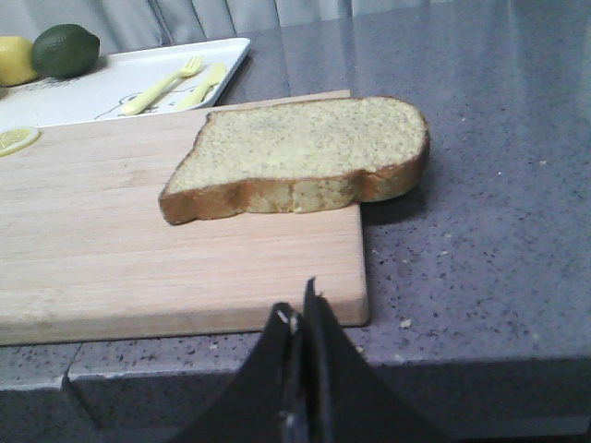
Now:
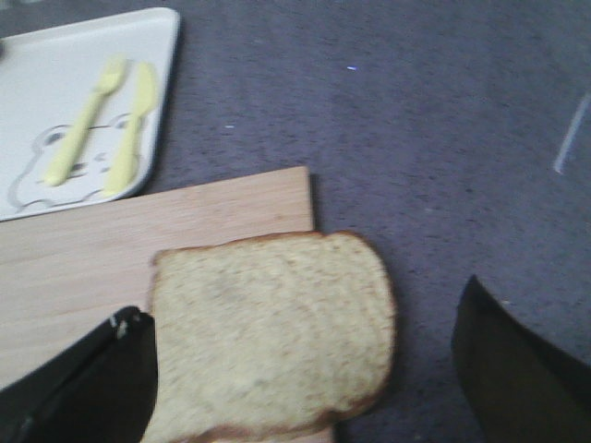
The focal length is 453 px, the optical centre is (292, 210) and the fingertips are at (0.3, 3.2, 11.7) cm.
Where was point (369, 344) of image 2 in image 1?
[400, 142]
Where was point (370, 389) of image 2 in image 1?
[400, 161]
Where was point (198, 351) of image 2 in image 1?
[239, 149]
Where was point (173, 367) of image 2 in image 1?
[216, 156]
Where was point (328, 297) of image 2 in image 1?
[363, 123]
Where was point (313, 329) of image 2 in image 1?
[348, 136]
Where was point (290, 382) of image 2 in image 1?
[322, 158]
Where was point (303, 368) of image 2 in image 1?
[335, 152]
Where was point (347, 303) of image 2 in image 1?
[381, 125]
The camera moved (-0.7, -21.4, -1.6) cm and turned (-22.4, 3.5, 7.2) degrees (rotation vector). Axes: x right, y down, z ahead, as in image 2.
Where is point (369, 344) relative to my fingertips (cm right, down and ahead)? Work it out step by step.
Same point in image 1: (400, 142)
Lens distortion: small
Corrected for the turn = (400, 142) rotated by (22.4, -3.5, -7.2) degrees = (363, -73)
Parallax in y = -73 - 344 = -417 px
Pixels from centre = -73 - 210 = -283 px
Depth = (focal length * move down - pixels from centre * move ahead) / parallax = (453 * (-21.4) - (-283) * (-1.6)) / (-417) = (-9694.2 - 452.8) / (-417) = -10147 / (-417) = 24.3 cm
Right of the camera = (x - centre x) * depth / focal length = (369 - 292) * 24.3 / 453 = 4.1 cm
Down from the camera = (y - centre y) * depth / focal length = (344 - 210) * 24.3 / 453 = 7.2 cm
Offset = (right, down, depth) - fingertips = (4.1, 7.2, 24.3) - (0.3, 3.2, 11.7) = (3.8, 4.0, 12.6) cm
Between the fingers? no
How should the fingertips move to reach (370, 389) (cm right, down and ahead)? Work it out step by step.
Same point in image 1: (400, 161)
Lens distortion: small
Corrected for the turn = (400, 161) rotated by (22.4, -3.5, -7.2) degrees = (364, -48)
Parallax in y = -48 - 389 = -437 px
Pixels from centre = -48 - 210 = -258 px
Depth = (focal length * move down - pixels from centre * move ahead) / parallax = (453 * (-21.4) - (-258) * (-1.6)) / (-437) = (-9694.2 - 412.8) / (-437) = -10107 / (-437) = 23.1 cm
Right of the camera = (x - centre x) * depth / focal length = (370 - 292) * 23.1 / 453 = 4.0 cm
Down from the camera = (y - centre y) * depth / focal length = (389 - 210) * 23.1 / 453 = 9.1 cm
Offset = (right, down, depth) - fingertips = (4.0, 9.1, 23.1) - (0.3, 3.2, 11.7) = (3.7, 5.9, 11.4) cm
Between the fingers? no
